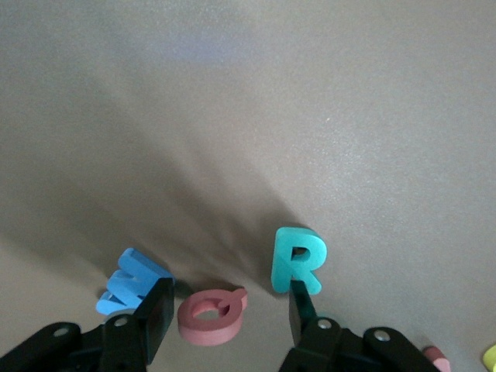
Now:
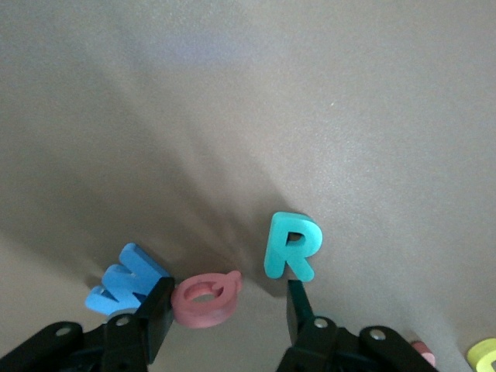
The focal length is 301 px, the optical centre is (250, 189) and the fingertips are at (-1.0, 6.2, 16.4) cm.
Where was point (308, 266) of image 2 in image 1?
[314, 278]
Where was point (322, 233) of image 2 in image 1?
[326, 247]
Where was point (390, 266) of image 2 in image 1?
[398, 273]
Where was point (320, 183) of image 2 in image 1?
[321, 196]
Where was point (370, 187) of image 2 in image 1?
[372, 197]
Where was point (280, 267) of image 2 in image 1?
[286, 281]
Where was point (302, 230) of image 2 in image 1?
[306, 244]
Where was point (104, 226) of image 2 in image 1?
[104, 234]
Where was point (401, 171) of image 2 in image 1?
[402, 180]
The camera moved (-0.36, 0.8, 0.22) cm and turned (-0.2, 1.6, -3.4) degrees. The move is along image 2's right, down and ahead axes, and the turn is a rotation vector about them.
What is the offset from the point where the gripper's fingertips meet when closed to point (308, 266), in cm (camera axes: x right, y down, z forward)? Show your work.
Match in image 1: (314, 278)
Lens distortion: small
Without the rotation = (314, 278) rotated by (0.2, -1.6, 3.4) degrees = (300, 280)
Shift in y = 280 − 266 = 14 px
Pixels from centre = 280 − 189 = 91 px
Depth = (focal length × move down − pixels from centre × move ahead) ÷ shift = (301 × 0.8 − 91 × 0.22) ÷ 14 = (240.8 − 20.02) ÷ 14 = 220.78 ÷ 14 = 15.8 cm
Right of the camera = (x − centre x) × depth ÷ focal length = (308 − 250) × 15.8 ÷ 301 = 3.0 cm
Down from the camera = (y − centre y) × depth ÷ focal length = (266 − 189) × 15.8 ÷ 301 = 4.0 cm
From the fingertips = (right, down, depth) − fingertips = (3.0, 4.0, 15.8) − (-1.0, 6.2, 16.4) = (4.0, -2.2, -0.6) cm
Between the fingers? no
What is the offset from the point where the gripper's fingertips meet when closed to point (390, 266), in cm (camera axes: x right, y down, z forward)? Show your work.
Match in image 1: (398, 273)
Lens distortion: small
Without the rotation = (398, 273) rotated by (0.2, -1.6, 3.4) degrees = (382, 279)
Shift in y = 279 − 266 = 13 px
Pixels from centre = 279 − 189 = 90 px
Depth = (focal length × move down − pixels from centre × move ahead) ÷ shift = (301 × 0.8 − 90 × 0.22) ÷ 13 = (240.8 − 19.8) ÷ 13 = 221 ÷ 13 = 17.0 cm
Right of the camera = (x − centre x) × depth ÷ focal length = (390 − 250) × 17.0 ÷ 301 = 7.9 cm
Down from the camera = (y − centre y) × depth ÷ focal length = (266 − 189) × 17.0 ÷ 301 = 4.3 cm
From the fingertips = (right, down, depth) − fingertips = (7.9, 4.3, 17.0) − (-1.0, 6.2, 16.4) = (8.9, -1.9, 0.6) cm
Between the fingers? no
